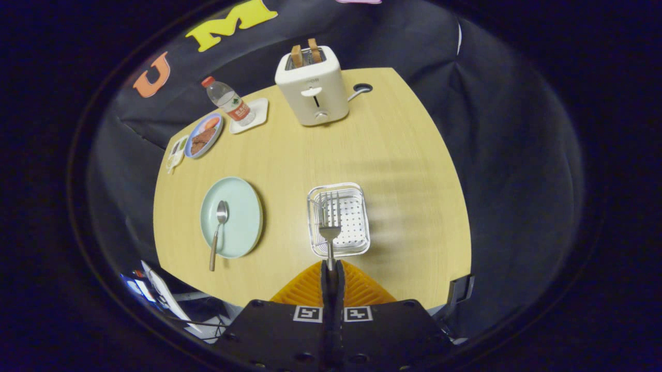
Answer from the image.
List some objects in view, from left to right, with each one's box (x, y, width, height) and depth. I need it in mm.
- brown meat: [192, 128, 24, 16]; 405 mm
- light green plate: [200, 177, 63, 81]; 318 mm
- plastic bottle: [201, 76, 54, 50]; 276 mm
- metal spoon: [209, 200, 20, 71]; 329 mm
- white square plate: [229, 98, 39, 36]; 430 mm
- white toaster: [275, 46, 74, 80]; 249 mm
- metal wire basket: [307, 182, 63, 75]; 280 mm

